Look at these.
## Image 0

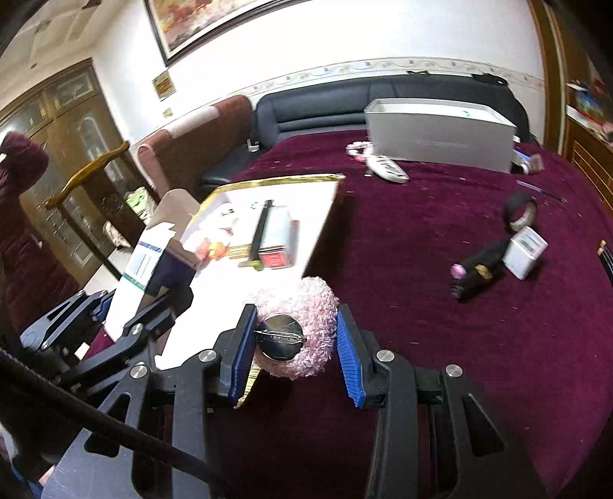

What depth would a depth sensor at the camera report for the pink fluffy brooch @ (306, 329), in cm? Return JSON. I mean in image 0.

{"value_cm": 10.6}

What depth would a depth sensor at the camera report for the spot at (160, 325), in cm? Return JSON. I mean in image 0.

{"value_cm": 11.6}

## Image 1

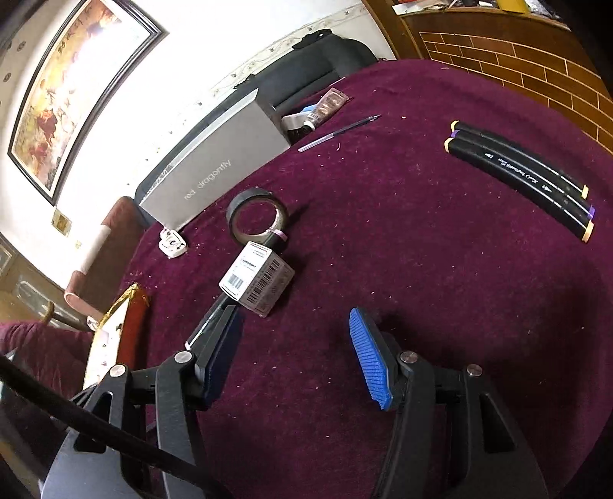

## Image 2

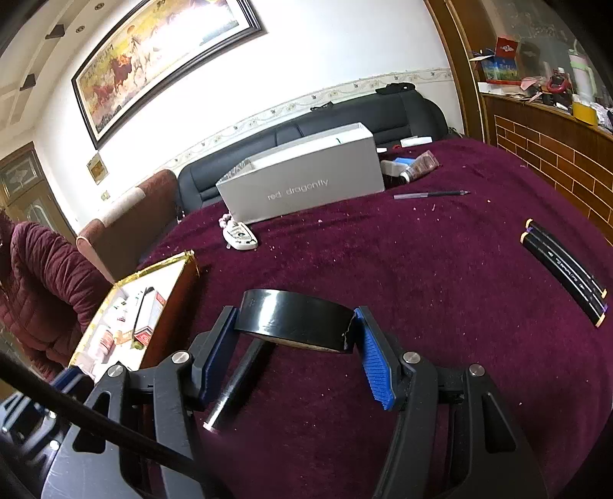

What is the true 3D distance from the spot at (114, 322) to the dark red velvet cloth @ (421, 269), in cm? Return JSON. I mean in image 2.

{"value_cm": 46.5}

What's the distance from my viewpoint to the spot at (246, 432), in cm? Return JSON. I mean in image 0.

{"value_cm": 14.8}

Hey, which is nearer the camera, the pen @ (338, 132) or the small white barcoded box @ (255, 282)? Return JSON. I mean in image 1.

{"value": "small white barcoded box"}

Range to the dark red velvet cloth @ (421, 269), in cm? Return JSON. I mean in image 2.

{"value_cm": 22.1}

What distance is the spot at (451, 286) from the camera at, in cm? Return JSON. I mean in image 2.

{"value_cm": 18.8}

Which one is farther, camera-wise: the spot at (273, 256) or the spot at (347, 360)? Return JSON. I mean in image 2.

{"value": "spot at (273, 256)"}

